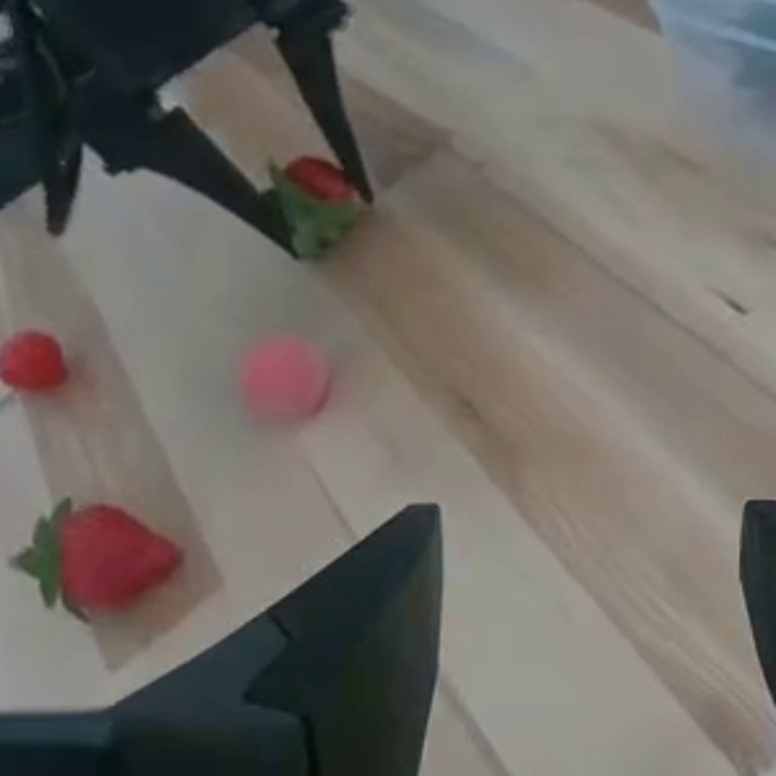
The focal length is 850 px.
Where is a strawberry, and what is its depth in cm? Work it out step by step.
Location: (97, 561)
Opposite edges: (50, 515), (135, 600)
Span in pixels = √((135 - 50)² + (600 - 515)²) = 120 px
True span ≈ 3.8 cm
Distance = focal length · true span / span in pixels = 850 · 3.8 / 120 = 26.9 cm
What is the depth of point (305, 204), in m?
0.34
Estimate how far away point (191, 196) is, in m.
0.41
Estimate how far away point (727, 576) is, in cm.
22.1
